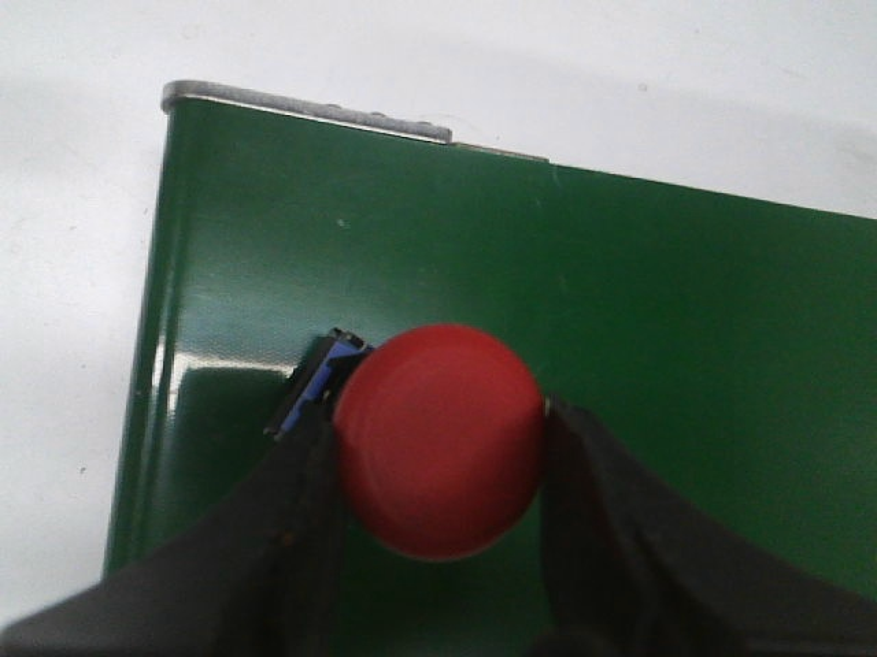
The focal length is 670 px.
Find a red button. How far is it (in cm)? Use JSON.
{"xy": [440, 416], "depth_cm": 11.6}
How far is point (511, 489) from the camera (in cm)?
11.8
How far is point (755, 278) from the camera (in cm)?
22.5
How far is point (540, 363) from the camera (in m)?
0.202
